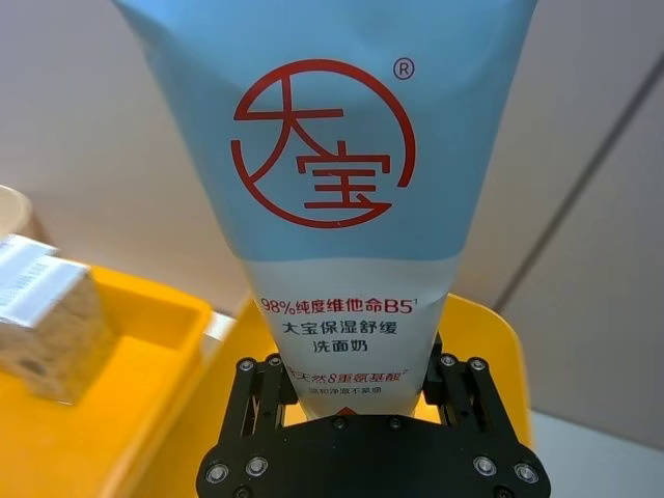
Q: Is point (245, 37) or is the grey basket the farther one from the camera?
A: can't see any grey basket
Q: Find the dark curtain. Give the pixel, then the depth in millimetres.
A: dark curtain not found
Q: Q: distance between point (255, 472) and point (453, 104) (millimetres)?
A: about 101 millimeters
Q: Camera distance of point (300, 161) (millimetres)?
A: about 80 millimeters
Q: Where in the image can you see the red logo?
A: (342, 209)
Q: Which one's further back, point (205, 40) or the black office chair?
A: not found
